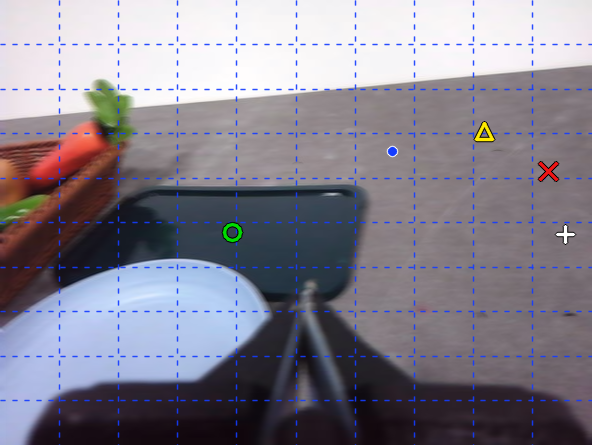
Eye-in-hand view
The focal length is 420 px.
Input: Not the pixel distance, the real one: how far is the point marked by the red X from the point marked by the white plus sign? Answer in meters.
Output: 0.103 meters
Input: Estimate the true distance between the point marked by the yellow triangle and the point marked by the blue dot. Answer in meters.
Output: 0.112 meters
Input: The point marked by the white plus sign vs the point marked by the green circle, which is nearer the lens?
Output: the point marked by the white plus sign
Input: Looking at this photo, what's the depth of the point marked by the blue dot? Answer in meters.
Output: 0.488 meters
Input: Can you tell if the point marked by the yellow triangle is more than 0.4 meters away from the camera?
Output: yes
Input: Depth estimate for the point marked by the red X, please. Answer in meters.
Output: 0.402 meters
